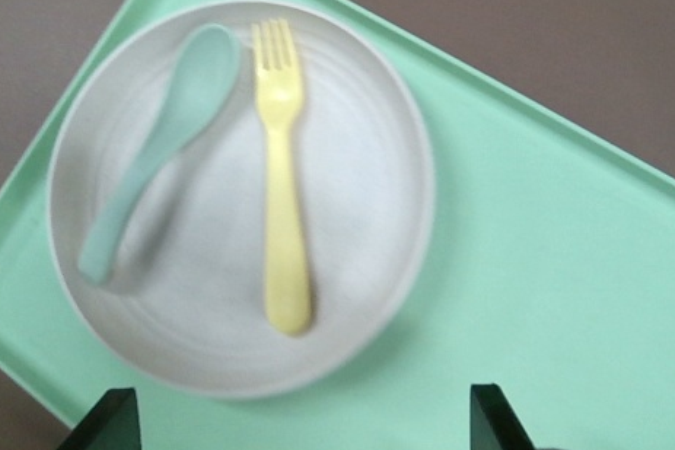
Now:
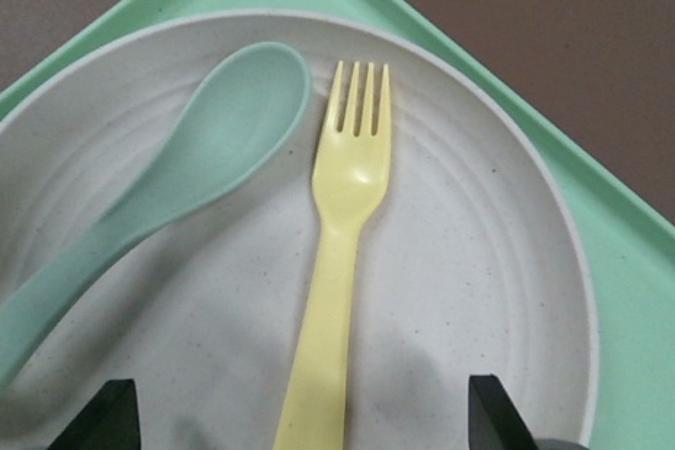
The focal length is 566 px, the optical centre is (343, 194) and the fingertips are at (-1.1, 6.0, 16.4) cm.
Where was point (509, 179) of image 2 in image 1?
[377, 75]
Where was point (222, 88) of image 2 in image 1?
[188, 61]
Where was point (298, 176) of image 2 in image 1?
[248, 103]
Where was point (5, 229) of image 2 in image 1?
[86, 178]
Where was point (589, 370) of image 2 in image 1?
[427, 185]
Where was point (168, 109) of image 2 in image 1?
[160, 83]
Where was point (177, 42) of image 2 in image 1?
[153, 40]
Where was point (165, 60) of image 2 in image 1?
[150, 53]
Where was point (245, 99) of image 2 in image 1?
[204, 65]
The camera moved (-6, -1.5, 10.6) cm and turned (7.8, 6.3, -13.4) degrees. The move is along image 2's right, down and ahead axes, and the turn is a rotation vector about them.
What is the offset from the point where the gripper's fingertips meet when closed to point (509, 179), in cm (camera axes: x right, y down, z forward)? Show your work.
Same point in image 1: (377, 75)
Lens distortion: small
Corrected for the turn = (377, 75) rotated by (-7.8, -6.3, 13.4) degrees = (332, 157)
Disparity in x = 332 - 509 = -177 px
Pixels from centre = 332 - 343 = -11 px
Depth = (focal length * move right - pixels from centre * move ahead) / disparity = (566 * (-6) - (-11) * 10.6) / (-177) = (-3396 - (-116.6)) / (-177) = -3279.4 / (-177) = 18.5 cm
Right of the camera = (x - centre x) * depth / focal length = (509 - 343) * 18.5 / 566 = 5.4 cm
Down from the camera = (y - centre y) * depth / focal length = (179 - 194) * 18.5 / 566 = -0.5 cm
Offset = (right, down, depth) - fingertips = (5.4, -0.5, 18.5) - (-1.1, 6.0, 16.4) = (6.5, -6.5, 2.1) cm
Would the fingertips close on that exact spot? no
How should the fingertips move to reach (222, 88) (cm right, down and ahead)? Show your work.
Same point in image 1: (188, 61)
Lens distortion: small
Corrected for the turn = (188, 61) rotated by (-7.8, -6.3, 13.4) degrees = (151, 97)
Disparity in x = 151 - 222 = -71 px
Pixels from centre = 151 - 343 = -192 px
Depth = (focal length * move right - pixels from centre * move ahead) / disparity = (566 * (-6) - (-192) * 10.6) / (-71) = (-3396 - (-2035.2)) / (-71) = -1360.8 / (-71) = 19.2 cm
Right of the camera = (x - centre x) * depth / focal length = (222 - 343) * 19.2 / 566 = -4.1 cm
Down from the camera = (y - centre y) * depth / focal length = (88 - 194) * 19.2 / 566 = -3.6 cm
Offset = (right, down, depth) - fingertips = (-4.1, -3.6, 19.2) - (-1.1, 6.0, 16.4) = (-3.0, -9.6, 2.8) cm
Would the fingertips close on that exact spot? no
